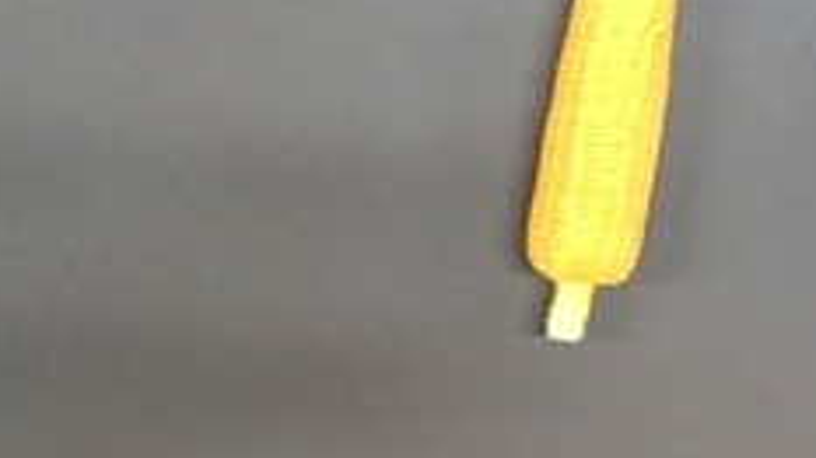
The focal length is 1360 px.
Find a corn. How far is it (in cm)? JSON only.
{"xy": [614, 71], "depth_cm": 56.6}
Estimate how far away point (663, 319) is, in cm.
63.0
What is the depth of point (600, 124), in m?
0.570
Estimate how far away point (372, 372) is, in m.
0.636
